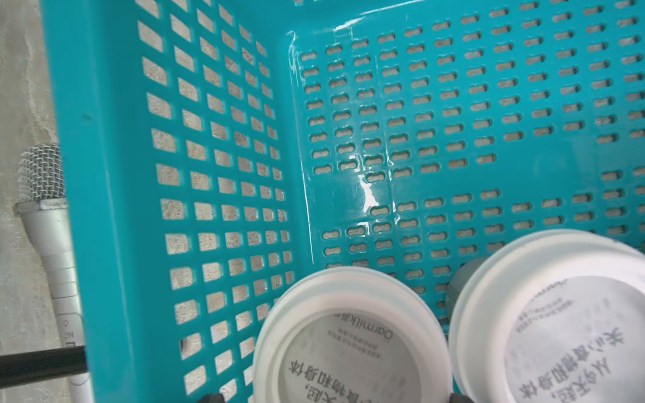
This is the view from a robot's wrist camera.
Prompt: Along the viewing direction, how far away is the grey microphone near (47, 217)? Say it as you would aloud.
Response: sixteen centimetres

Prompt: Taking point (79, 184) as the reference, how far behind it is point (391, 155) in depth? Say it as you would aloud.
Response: nine centimetres

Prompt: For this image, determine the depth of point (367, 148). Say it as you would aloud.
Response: seventeen centimetres

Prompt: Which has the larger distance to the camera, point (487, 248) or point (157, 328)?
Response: point (487, 248)

